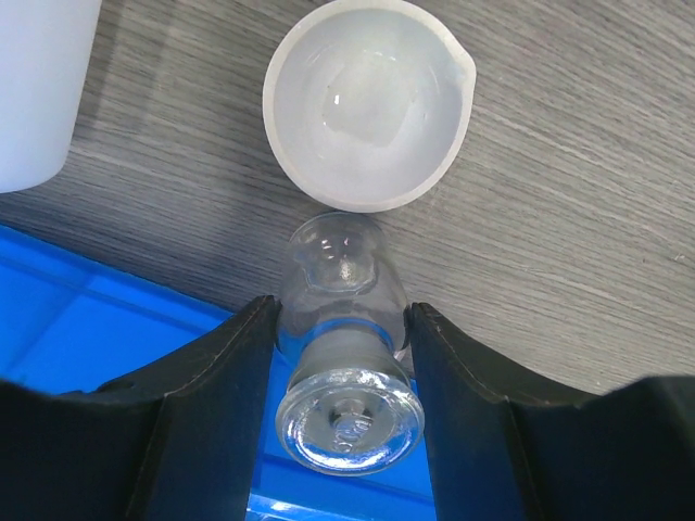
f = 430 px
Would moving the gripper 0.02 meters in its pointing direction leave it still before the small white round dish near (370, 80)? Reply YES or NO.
YES

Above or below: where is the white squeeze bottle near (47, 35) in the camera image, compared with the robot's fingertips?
In the camera image, the white squeeze bottle near (47, 35) is above the robot's fingertips.

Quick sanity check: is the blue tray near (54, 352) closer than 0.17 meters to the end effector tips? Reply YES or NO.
YES

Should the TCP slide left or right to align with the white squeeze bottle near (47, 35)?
The white squeeze bottle near (47, 35)? left.

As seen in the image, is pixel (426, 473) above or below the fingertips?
In the image, pixel (426, 473) is below the fingertips.

